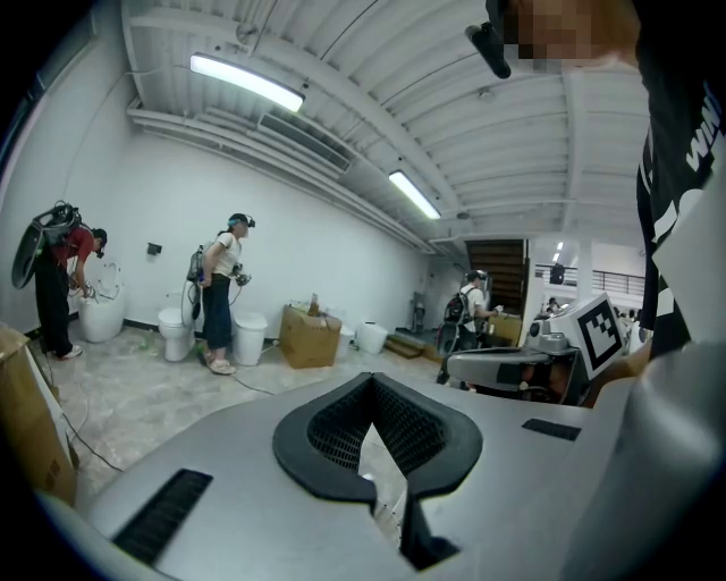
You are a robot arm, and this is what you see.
Measured in 3D, the distance from point x=263, y=238 to point x=296, y=318 is 1.22 metres.
Measured in 3D, the distance from point x=239, y=218 to point x=351, y=220 is 1.99 metres.
Measured in 3D, the distance from point x=504, y=179 to point x=517, y=306 is 3.08 metres.
Measured from the camera, point x=351, y=220 is 3.02 metres away.
The estimated depth of point x=504, y=179 from the camera is 1.66 metres.
The nearer to the camera, of point x=239, y=218 and point x=365, y=296, is point x=239, y=218.
The distance from the camera to point x=517, y=306 comes out to 3.36 metres.
Point x=263, y=238 lies at roughly 2.12 metres from the camera.
